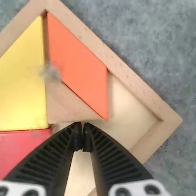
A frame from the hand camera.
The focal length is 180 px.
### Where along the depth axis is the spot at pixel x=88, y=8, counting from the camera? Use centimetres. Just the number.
12.2

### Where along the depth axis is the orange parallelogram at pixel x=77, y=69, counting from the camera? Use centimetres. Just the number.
11.6

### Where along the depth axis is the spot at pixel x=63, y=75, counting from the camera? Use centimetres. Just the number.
11.5

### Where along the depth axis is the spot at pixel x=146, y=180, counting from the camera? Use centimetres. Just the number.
7.9

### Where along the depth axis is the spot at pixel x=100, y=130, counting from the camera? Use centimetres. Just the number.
11.4

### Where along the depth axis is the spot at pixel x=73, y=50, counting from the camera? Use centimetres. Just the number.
11.5

